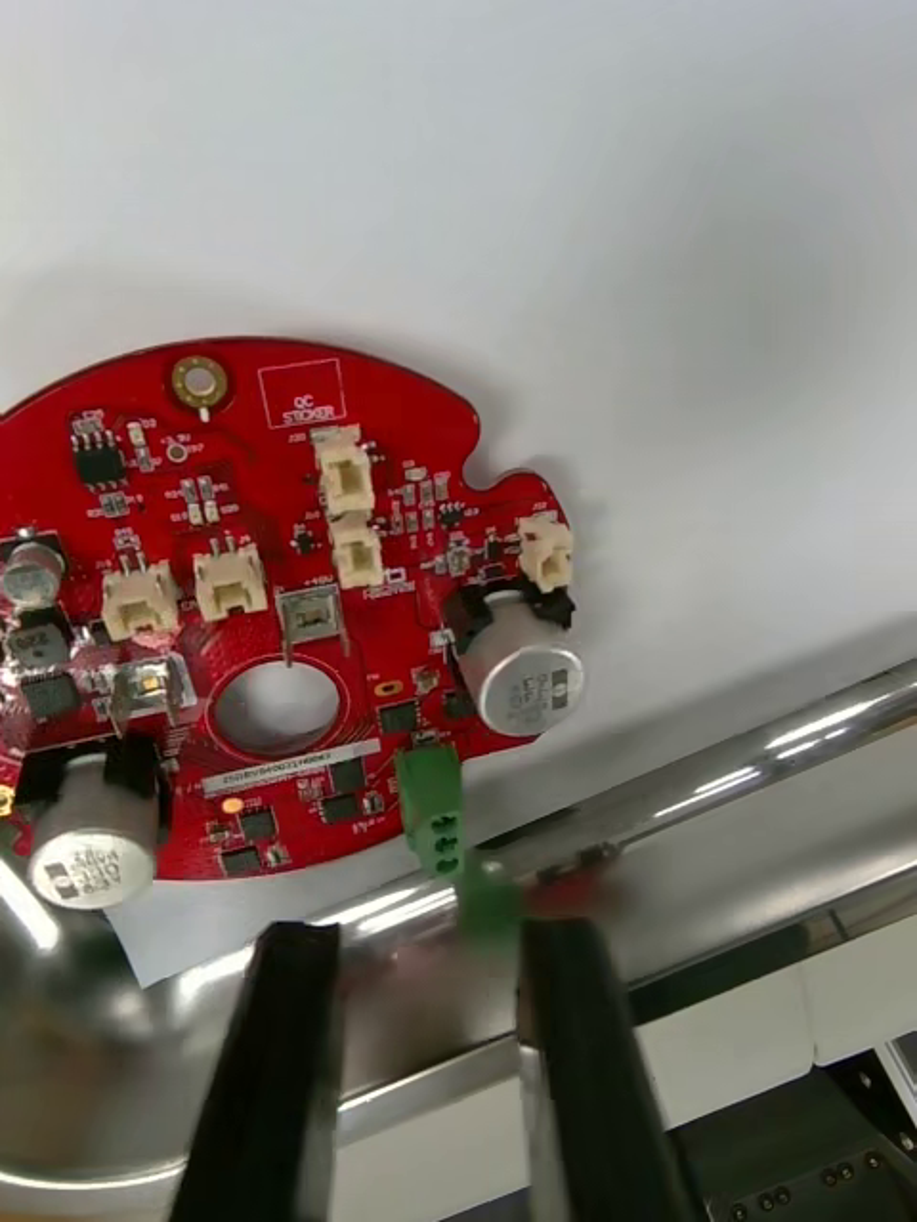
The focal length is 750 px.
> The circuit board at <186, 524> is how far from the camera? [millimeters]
The depth is 93 millimeters.
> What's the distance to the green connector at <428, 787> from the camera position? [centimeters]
Close to 11.8 centimeters.
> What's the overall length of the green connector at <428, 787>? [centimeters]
Roughly 2.0 centimeters at its longest.
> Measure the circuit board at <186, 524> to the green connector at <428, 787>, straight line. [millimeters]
Approximately 55 millimeters.
